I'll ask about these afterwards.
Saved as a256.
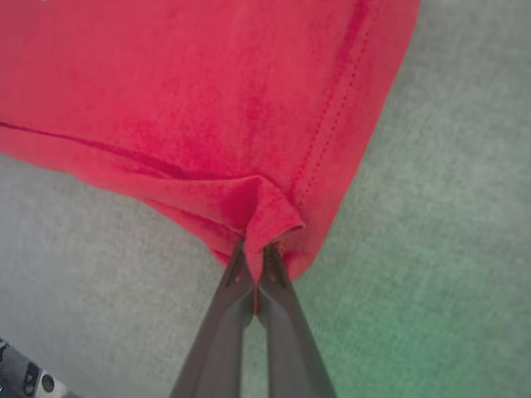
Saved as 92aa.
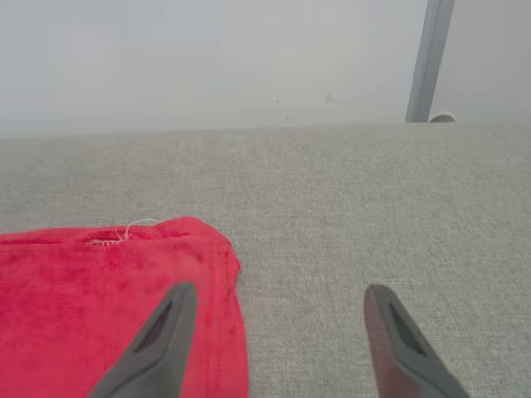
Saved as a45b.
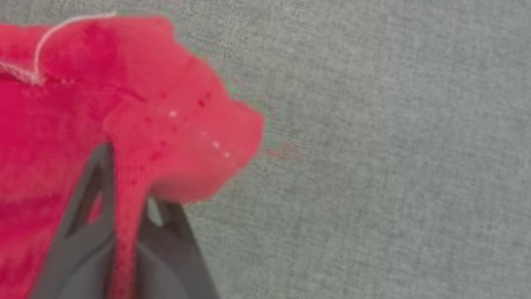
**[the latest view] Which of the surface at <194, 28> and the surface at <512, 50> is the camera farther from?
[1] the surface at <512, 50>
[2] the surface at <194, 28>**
[1]

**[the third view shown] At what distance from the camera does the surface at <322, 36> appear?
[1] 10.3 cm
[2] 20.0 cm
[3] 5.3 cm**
[2]

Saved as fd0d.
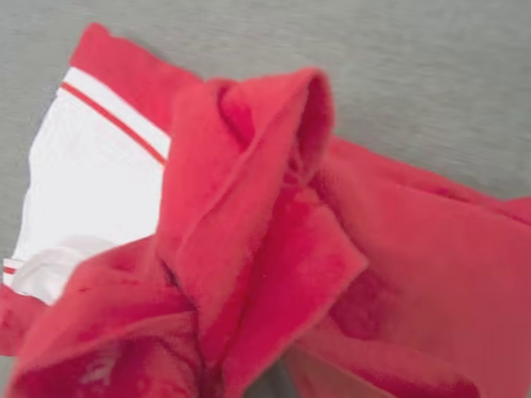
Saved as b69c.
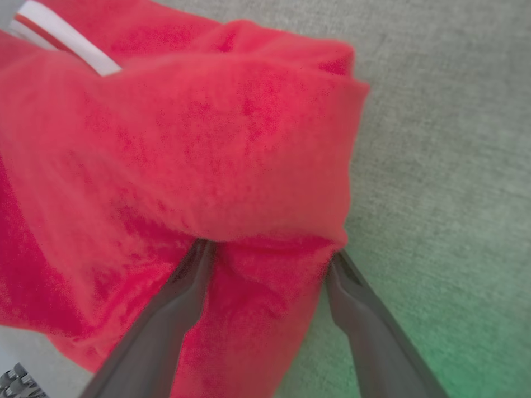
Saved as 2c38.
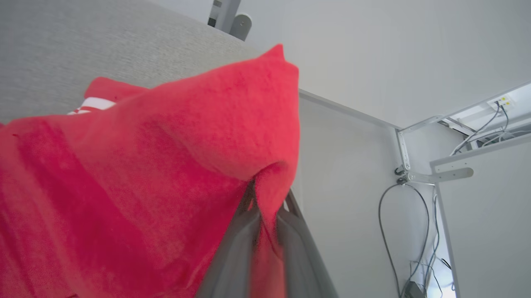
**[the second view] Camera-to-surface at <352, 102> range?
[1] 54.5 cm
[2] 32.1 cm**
[1]

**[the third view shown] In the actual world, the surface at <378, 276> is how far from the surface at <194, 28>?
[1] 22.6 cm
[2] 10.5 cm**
[2]

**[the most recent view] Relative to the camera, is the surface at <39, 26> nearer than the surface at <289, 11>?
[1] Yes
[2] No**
[1]

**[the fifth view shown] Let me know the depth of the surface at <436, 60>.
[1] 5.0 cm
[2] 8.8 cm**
[2]

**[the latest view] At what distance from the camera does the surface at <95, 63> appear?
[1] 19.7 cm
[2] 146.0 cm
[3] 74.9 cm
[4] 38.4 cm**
[1]

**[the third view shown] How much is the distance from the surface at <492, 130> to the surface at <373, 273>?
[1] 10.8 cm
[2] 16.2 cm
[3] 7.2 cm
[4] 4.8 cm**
[3]

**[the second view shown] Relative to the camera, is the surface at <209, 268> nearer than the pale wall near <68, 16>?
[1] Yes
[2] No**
[1]

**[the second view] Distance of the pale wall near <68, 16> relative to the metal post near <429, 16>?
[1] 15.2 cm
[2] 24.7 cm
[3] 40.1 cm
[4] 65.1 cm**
[3]

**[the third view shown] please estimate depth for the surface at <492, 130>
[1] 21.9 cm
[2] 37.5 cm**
[1]

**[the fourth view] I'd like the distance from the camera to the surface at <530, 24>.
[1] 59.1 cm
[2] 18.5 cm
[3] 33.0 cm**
[2]

